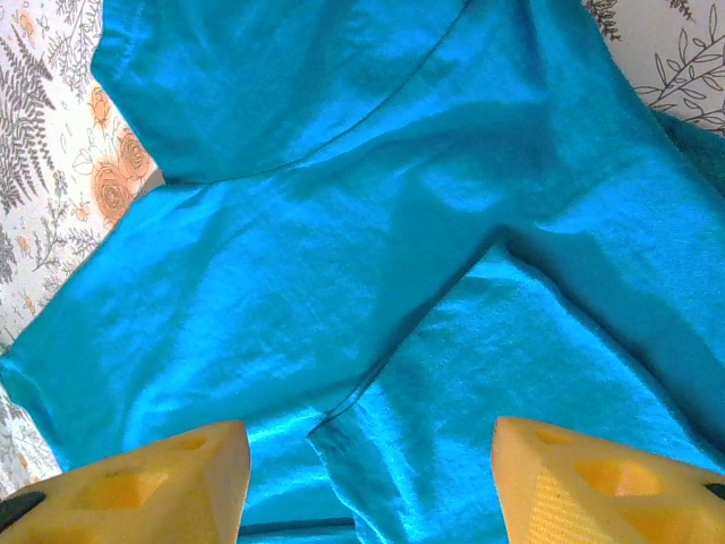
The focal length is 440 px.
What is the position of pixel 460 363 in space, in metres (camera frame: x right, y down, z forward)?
(0.040, 0.039, 0.189)

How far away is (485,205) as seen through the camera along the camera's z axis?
6.57 inches

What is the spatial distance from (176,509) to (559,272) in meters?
0.143

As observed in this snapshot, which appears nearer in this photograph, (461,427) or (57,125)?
(461,427)

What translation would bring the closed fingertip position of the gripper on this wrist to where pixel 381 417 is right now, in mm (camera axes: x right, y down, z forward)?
(6, 32, 111)

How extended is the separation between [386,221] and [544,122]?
2.87 inches

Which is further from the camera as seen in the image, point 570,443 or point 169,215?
point 169,215

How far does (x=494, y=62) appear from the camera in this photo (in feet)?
0.484

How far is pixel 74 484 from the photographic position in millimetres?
66

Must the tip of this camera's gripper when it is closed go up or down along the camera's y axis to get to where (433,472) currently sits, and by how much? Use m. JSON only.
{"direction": "down", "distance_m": 0.060}

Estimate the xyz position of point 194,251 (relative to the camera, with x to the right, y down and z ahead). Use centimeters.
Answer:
(-10.0, -1.2, 25.7)

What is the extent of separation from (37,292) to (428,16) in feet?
1.337

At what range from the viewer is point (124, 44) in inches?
8.83

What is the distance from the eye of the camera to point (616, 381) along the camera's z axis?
16.0cm

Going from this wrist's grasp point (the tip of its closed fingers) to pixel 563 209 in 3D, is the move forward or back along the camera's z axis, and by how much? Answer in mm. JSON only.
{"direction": "forward", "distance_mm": 57}

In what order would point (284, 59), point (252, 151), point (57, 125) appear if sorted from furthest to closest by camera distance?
1. point (57, 125)
2. point (252, 151)
3. point (284, 59)

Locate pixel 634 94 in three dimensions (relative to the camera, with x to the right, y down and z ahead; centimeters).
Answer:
(7.7, -5.1, 12.6)

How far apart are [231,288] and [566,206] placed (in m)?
0.179

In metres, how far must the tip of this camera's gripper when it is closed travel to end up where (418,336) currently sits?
0.100

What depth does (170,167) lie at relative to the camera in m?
0.238

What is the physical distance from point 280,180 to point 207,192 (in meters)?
0.045

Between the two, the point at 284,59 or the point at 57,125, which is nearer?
the point at 284,59

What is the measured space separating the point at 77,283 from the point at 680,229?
378 millimetres

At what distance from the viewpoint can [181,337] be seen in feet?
0.937

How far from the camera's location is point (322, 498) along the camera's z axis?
0.267 meters

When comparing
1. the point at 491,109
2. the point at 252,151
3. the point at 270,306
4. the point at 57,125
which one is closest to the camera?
the point at 491,109

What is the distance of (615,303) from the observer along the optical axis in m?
0.154
